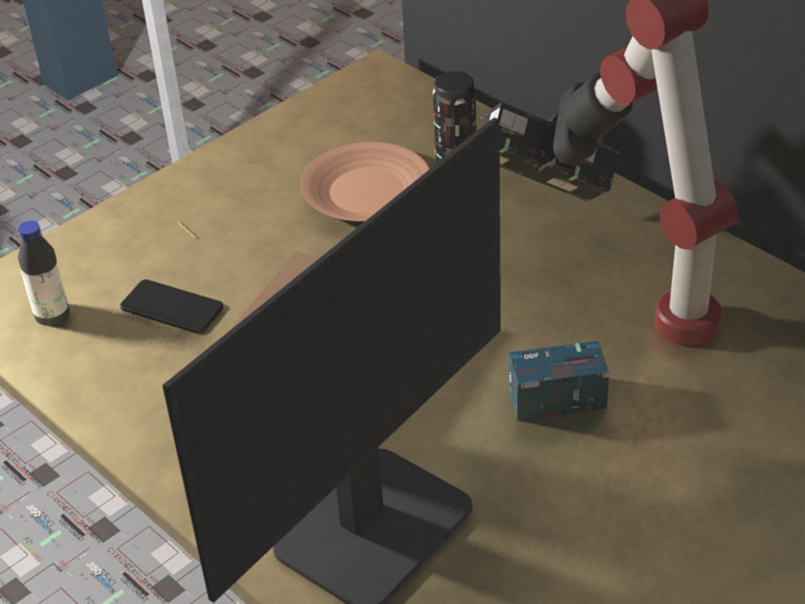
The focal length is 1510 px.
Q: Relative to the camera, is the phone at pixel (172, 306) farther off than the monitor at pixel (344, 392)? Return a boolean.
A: True
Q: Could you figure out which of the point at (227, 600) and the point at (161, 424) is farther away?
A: point at (227, 600)
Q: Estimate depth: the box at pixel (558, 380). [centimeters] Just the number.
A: 198
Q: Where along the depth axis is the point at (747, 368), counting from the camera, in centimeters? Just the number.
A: 207
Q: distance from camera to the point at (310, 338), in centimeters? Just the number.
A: 159
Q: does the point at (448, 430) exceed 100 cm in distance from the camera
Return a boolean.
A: True
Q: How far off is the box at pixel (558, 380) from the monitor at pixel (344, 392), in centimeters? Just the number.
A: 39
